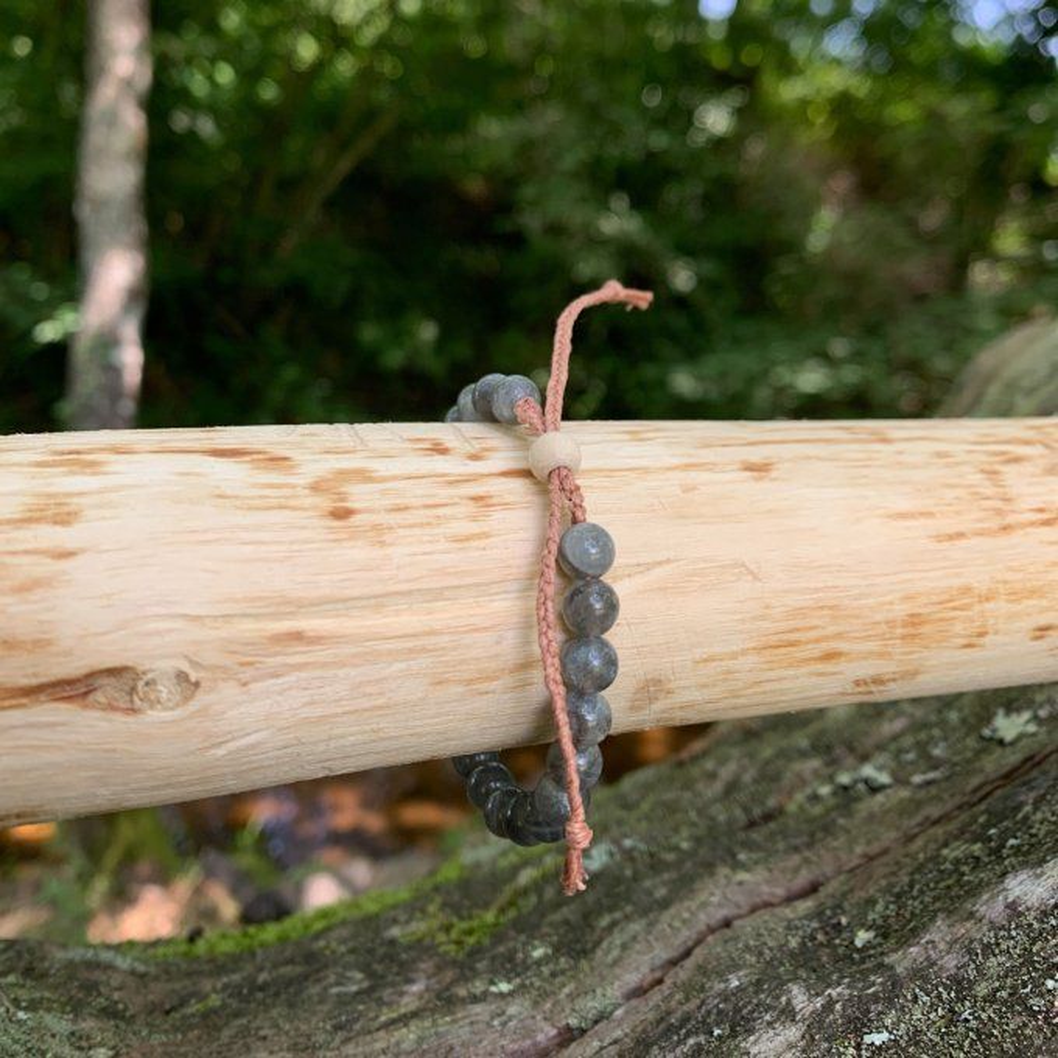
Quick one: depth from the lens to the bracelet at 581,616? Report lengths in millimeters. ~188 mm
